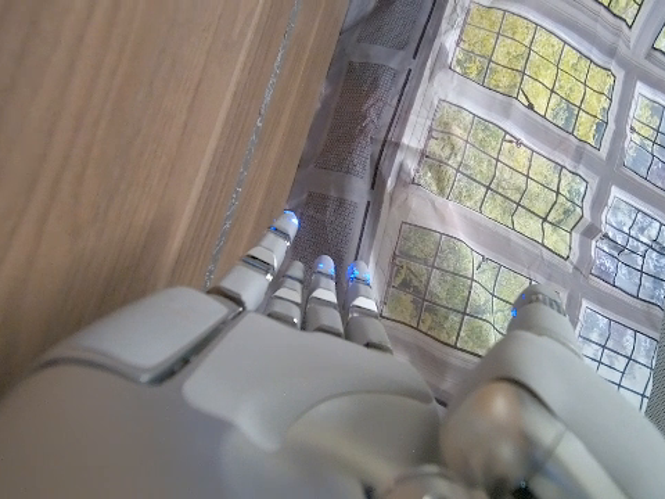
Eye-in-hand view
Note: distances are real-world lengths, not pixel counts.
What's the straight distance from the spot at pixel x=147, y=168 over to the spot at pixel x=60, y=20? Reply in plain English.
They're about 0.072 meters apart.

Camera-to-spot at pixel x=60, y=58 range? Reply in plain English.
It's 0.118 meters away.

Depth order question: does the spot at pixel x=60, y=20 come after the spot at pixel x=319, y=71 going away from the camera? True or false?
false

